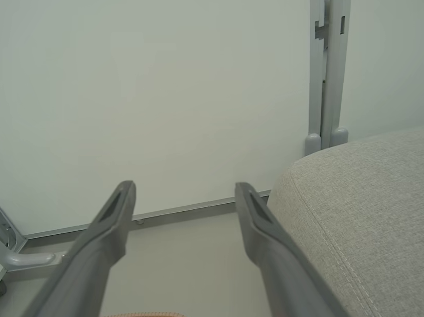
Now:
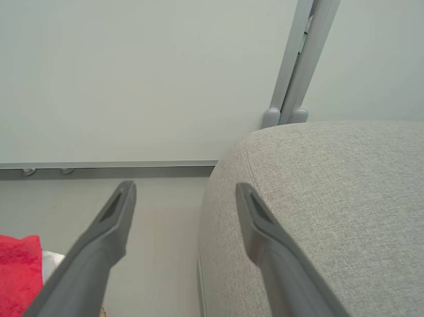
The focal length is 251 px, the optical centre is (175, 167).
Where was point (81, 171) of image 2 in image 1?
[151, 220]
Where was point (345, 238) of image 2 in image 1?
[383, 232]
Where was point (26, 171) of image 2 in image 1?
hidden
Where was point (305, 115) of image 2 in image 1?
[345, 134]
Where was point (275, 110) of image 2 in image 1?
[315, 135]
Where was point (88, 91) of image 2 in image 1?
[152, 153]
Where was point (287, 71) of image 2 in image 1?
[316, 100]
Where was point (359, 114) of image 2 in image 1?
[401, 120]
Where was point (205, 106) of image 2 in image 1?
[250, 145]
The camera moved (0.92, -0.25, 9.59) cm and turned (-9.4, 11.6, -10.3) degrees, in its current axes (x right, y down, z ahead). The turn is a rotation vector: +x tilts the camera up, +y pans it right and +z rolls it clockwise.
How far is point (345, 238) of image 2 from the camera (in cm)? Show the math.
Same point in image 1: (383, 232)
Lens distortion: too large to triangulate
Estimated depth: about 19.3 cm
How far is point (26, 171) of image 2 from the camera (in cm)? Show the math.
Same point in image 1: hidden, so can't triangulate
Estimated depth: about 74.5 cm
